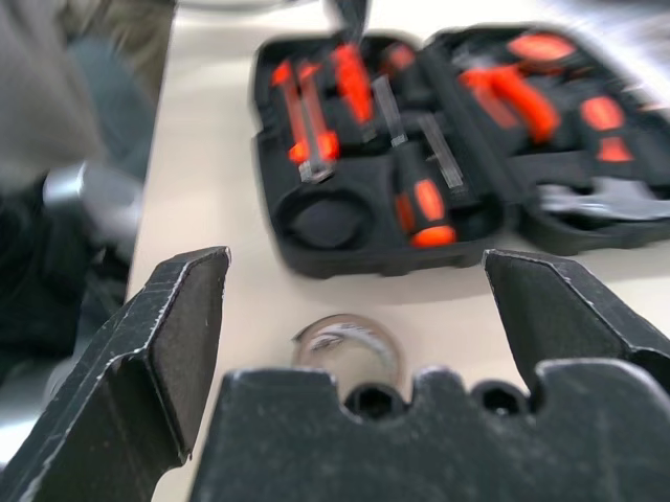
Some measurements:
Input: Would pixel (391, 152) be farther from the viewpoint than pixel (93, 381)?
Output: yep
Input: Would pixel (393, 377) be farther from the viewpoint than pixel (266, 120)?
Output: nope
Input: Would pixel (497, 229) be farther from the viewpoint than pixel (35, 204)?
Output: nope
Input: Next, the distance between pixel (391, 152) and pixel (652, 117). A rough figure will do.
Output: around 20 cm
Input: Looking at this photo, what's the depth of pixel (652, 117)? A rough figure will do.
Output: around 29 cm
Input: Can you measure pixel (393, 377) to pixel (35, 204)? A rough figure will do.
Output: around 34 cm
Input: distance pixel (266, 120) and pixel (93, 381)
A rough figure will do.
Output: around 25 cm
